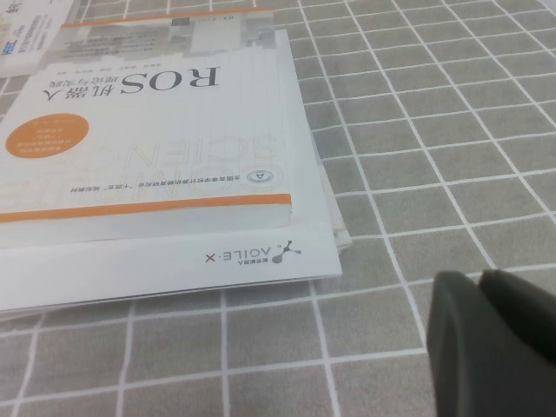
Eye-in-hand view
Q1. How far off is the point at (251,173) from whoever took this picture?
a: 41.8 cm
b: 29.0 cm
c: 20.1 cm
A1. b

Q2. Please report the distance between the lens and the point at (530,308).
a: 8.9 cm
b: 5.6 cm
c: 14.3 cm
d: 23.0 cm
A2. a

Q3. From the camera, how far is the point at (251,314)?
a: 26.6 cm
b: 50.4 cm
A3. a

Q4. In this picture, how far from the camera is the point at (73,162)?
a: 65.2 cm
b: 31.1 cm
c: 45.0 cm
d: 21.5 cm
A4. b

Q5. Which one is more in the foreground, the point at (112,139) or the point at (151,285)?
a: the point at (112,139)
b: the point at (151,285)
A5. b

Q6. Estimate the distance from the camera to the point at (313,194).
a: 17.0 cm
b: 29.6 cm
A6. b

